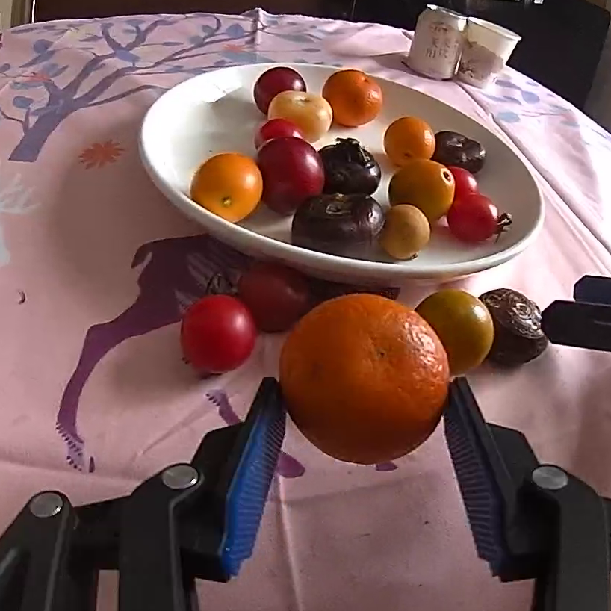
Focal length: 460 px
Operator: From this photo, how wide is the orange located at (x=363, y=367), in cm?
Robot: ~4.2 cm
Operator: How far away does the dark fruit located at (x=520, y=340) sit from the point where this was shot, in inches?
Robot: ~8.0 in
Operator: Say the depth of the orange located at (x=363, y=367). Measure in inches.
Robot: ~4.2 in
